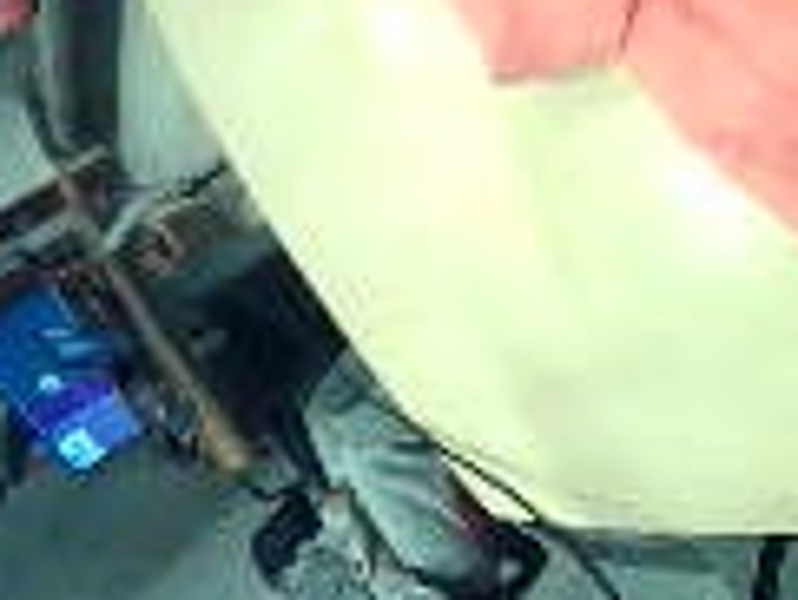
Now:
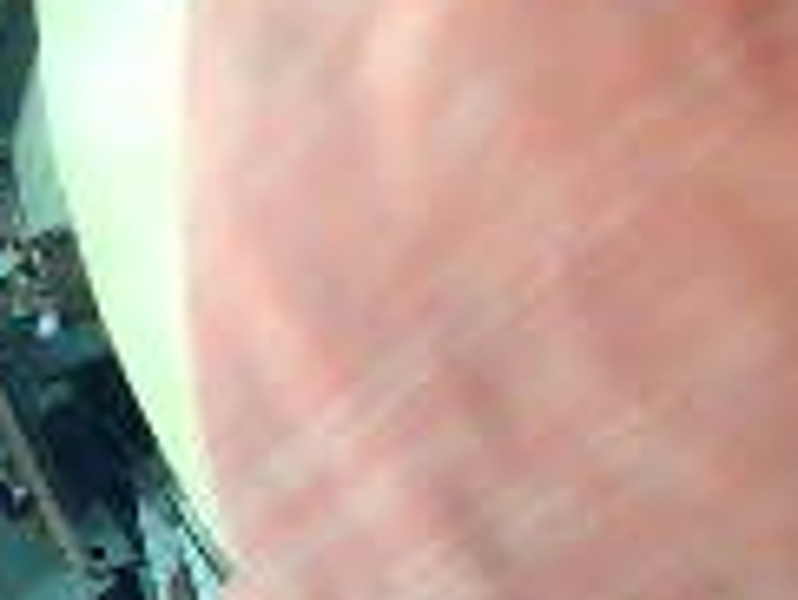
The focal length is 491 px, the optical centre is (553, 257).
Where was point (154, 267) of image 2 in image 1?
[261, 60]
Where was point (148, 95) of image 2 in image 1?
out of view
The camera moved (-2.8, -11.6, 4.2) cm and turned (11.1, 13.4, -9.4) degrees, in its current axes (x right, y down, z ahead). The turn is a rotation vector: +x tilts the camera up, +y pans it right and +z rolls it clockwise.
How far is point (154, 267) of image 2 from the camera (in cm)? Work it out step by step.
Same point in image 1: (261, 60)
Lens distortion: too large to triangulate
Estimated depth ≈ 20.8 cm
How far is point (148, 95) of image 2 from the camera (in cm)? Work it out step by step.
Same point in image 1: out of view, so can't triangulate
Estimated depth ≈ 17.8 cm
